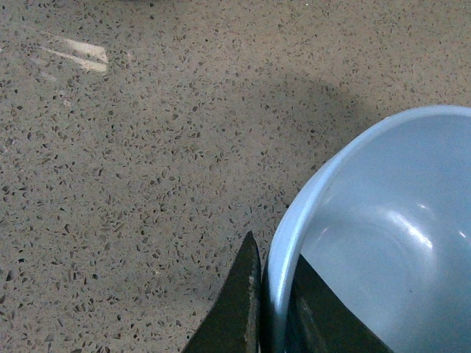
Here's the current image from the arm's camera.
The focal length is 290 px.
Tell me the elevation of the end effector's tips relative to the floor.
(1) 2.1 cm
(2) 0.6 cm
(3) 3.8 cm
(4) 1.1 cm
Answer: (3)
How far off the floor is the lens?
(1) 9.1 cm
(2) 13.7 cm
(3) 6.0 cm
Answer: (2)
